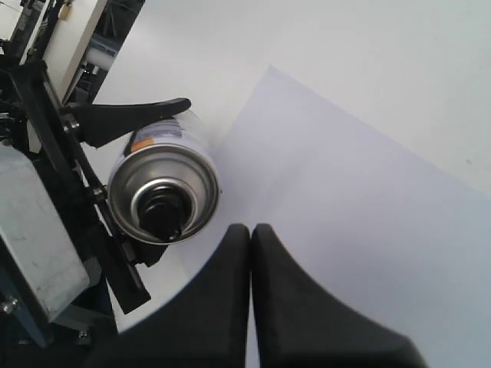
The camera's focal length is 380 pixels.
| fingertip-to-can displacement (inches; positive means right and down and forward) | -1.6, -0.1, +2.6 |
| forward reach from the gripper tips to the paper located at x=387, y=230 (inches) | 3.8 |
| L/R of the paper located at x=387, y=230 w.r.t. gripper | right |
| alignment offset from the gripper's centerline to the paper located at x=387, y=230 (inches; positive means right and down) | +3.3, +1.6 |
